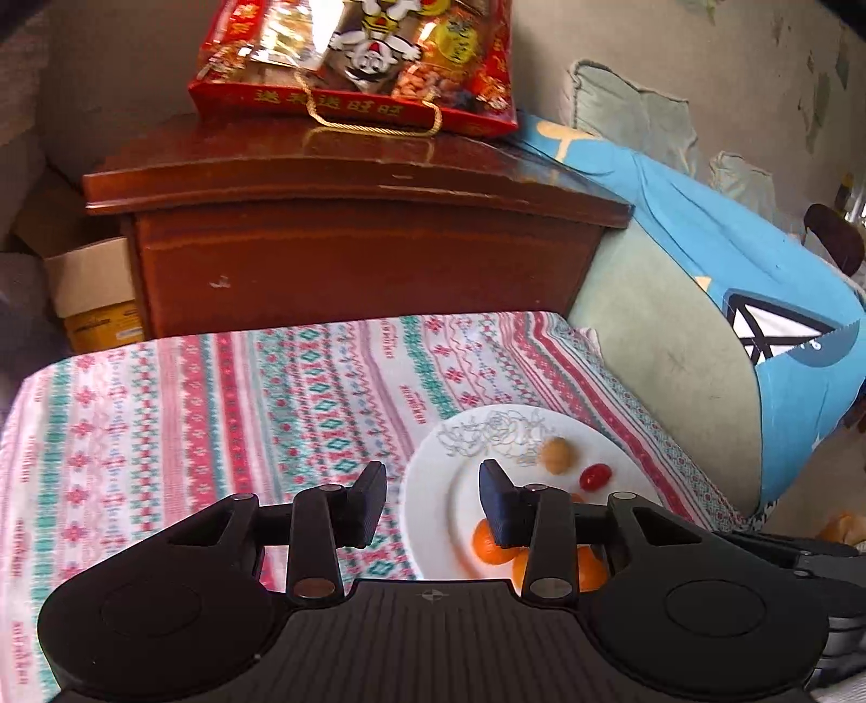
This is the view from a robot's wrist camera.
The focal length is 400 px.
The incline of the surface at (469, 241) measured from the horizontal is 89 deg.
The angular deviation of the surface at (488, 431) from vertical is 77 deg.
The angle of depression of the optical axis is 38 deg.
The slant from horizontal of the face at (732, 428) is 89 deg.
